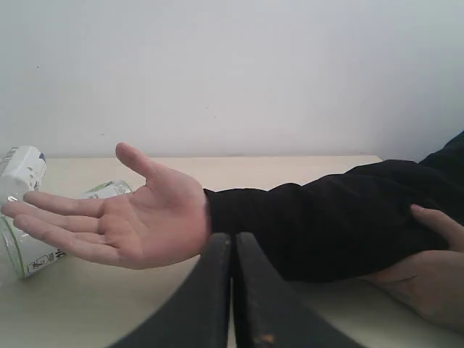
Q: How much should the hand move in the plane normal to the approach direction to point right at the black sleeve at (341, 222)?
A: right by 0.099 m, down by 0.090 m
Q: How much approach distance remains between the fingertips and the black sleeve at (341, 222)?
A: around 0.179 m
